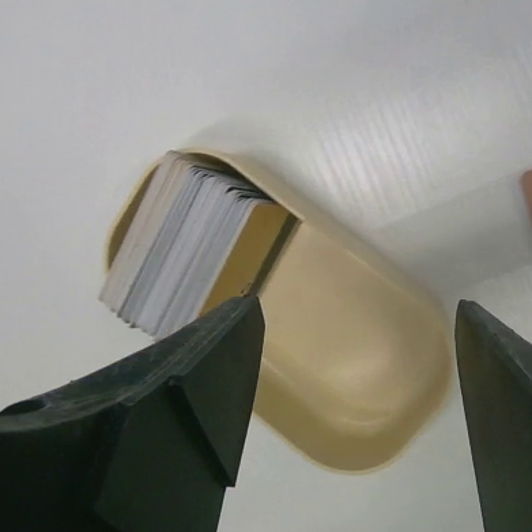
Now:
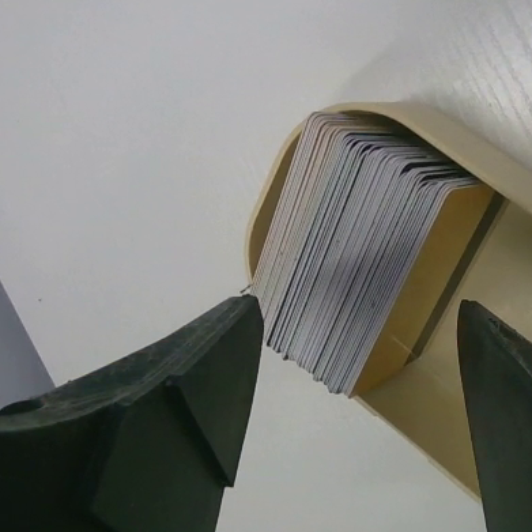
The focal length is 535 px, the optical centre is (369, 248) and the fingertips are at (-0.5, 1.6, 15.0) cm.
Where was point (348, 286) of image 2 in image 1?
[185, 268]
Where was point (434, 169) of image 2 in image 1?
[247, 192]
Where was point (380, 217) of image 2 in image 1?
[210, 220]
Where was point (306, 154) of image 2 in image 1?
[162, 178]
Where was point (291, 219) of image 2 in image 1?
[146, 223]
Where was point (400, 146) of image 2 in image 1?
[227, 176]
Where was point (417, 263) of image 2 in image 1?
[233, 250]
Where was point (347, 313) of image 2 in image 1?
[181, 290]
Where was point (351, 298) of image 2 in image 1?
[186, 279]
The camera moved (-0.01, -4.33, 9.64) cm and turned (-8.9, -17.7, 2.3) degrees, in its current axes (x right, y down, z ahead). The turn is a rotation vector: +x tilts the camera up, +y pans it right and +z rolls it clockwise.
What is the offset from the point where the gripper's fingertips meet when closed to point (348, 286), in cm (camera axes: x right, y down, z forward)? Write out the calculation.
In image 1: (185, 268)
Lens distortion: small
Without the rotation = (185, 268) rotated by (8.9, 17.7, -2.3) degrees = (356, 189)
Parallax in y = 189 - 286 = -97 px
Pixels from centre = 189 - 248 = -59 px
Depth = (focal length * move down - pixels from centre * move ahead) / parallax = (535 * (-4.33) - (-59) * 9.64) / (-97) = (-2316.55 - (-568.76)) / (-97) = -1747.79 / (-97) = 18.0 cm
Right of the camera = (x - centre x) * depth / focal length = (348 - 369) * 18.0 / 535 = -0.7 cm
Down from the camera = (y - centre y) * depth / focal length = (286 - 248) * 18.0 / 535 = 1.3 cm
From the fingertips = (right, down, depth) - fingertips = (-0.7, 1.3, 18.0) - (-0.5, 1.6, 15.0) = (-0.2, -0.3, 3.0) cm
Between the fingers? no
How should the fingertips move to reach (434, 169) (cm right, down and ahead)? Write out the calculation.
In image 1: (247, 192)
Lens distortion: small
Without the rotation = (247, 192) rotated by (8.9, 17.7, -2.3) degrees = (410, 109)
Parallax in y = 109 - 169 = -60 px
Pixels from centre = 109 - 248 = -139 px
Depth = (focal length * move down - pixels from centre * move ahead) / parallax = (535 * (-4.33) - (-139) * 9.64) / (-60) = (-2316.55 - (-1339.96)) / (-60) = -976.59 / (-60) = 16.3 cm
Right of the camera = (x - centre x) * depth / focal length = (434 - 369) * 16.3 / 535 = 2.0 cm
Down from the camera = (y - centre y) * depth / focal length = (169 - 248) * 16.3 / 535 = -2.4 cm
From the fingertips = (right, down, depth) - fingertips = (2.0, -2.4, 16.3) - (-0.5, 1.6, 15.0) = (2.5, -4.0, 1.3) cm
Between the fingers? no
